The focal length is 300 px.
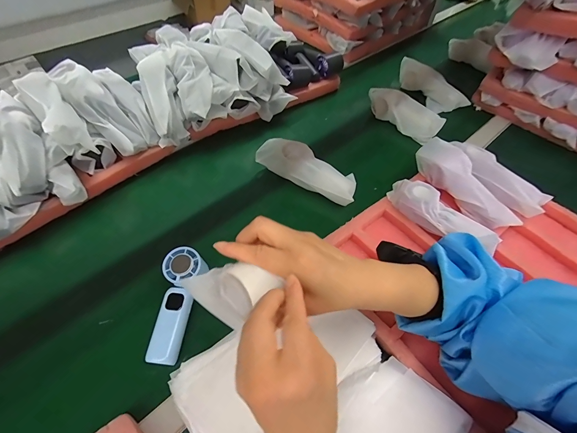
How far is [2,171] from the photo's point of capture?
1.557ft

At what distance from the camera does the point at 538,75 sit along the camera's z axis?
63.7 cm

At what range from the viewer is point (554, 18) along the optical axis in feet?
1.865

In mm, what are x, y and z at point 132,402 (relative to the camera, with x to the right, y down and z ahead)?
(-219, 261, 415)

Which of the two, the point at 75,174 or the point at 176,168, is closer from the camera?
the point at 75,174

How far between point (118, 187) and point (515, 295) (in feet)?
2.164

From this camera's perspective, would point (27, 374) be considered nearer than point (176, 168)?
Yes

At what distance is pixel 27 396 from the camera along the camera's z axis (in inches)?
13.80

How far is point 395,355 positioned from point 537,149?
0.657m

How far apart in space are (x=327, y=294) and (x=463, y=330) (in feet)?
0.563

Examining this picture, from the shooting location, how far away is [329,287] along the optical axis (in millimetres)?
273

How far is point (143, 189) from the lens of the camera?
632 millimetres

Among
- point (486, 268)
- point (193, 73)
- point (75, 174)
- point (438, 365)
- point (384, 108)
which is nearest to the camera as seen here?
point (486, 268)

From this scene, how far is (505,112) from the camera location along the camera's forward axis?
0.740m

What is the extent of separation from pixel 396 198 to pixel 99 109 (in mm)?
565

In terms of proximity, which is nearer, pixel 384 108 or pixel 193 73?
pixel 193 73

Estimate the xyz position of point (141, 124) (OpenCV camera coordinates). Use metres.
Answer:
(-0.293, -0.184, 0.591)

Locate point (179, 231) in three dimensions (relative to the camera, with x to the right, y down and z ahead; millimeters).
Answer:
(-201, 28, 548)

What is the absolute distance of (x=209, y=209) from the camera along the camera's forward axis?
1.859 feet

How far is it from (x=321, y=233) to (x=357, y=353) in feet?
0.833

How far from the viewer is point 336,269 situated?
0.917 feet

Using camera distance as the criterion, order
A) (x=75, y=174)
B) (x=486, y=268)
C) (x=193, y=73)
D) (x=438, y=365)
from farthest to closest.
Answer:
(x=193, y=73) > (x=75, y=174) > (x=438, y=365) > (x=486, y=268)

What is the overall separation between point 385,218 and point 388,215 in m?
0.013
